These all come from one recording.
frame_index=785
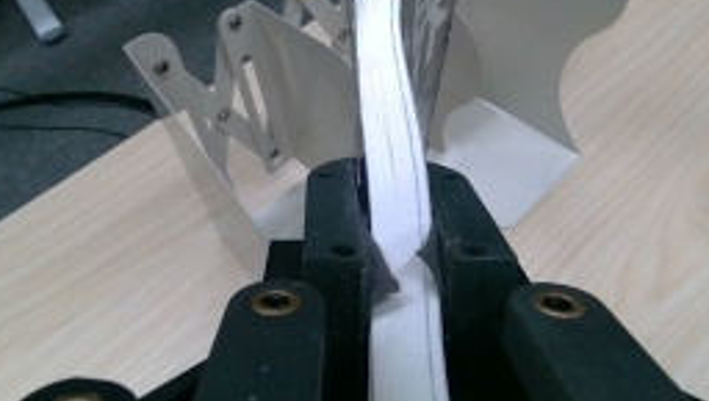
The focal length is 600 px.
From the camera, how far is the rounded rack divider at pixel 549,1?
14.1 in, roughly.

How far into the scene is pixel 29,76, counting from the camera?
About 61.0 in from the camera.

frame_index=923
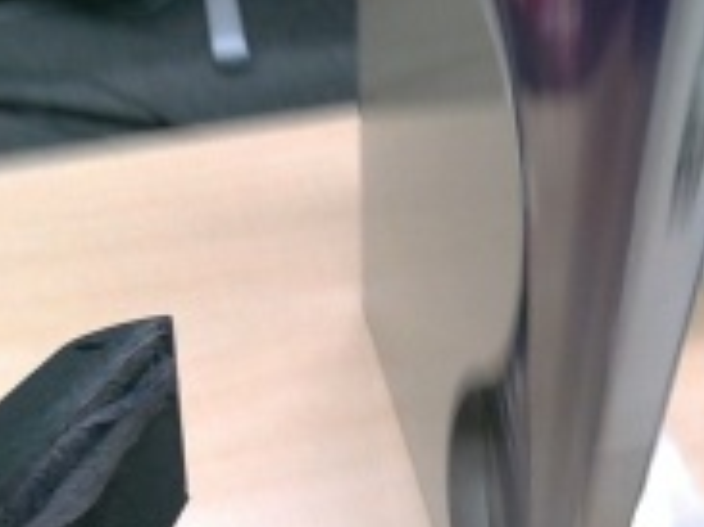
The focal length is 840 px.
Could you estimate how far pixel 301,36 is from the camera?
Maybe 72.6 in.

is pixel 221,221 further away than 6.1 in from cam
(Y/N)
Y

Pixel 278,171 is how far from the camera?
About 15.1 in from the camera.

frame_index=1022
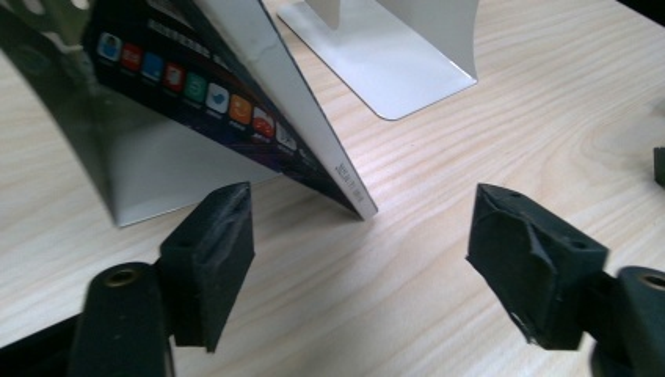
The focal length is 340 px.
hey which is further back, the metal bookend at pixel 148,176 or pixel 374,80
Pixel 374,80.

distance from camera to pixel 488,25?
Close to 11.3 in.

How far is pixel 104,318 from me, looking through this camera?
Depth: 2.1 in.

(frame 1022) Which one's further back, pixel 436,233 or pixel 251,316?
Pixel 436,233.

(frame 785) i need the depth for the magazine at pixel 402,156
About 3.8 in.

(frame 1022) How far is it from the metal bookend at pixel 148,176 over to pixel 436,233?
Best guess: 5.6 in.

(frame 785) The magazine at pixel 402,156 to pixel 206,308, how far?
12.6 in or so.

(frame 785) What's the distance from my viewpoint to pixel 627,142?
It's about 17.0 in away.

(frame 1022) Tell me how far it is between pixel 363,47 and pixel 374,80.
The distance is about 1.4 in.

